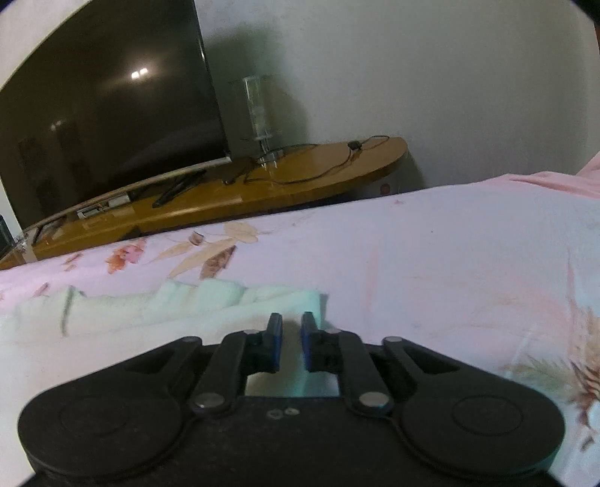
Estimate how far from the lens pixel column 293, row 298 is.
~17.5 cm

What depth does the camera see pixel column 200, row 231 at?
~30.4 cm

Give me the depth of pixel column 232, row 327.
~16.5 cm

How much further from the camera does pixel column 392, row 307 appear to be than pixel column 406, row 390?
~9.7 cm

Please compute the straight-line distance between pixel column 468, row 72 and pixel column 198, row 156.
~94.5 cm

From this vantage point, how far off is pixel column 468, row 72?
~69.1 cm

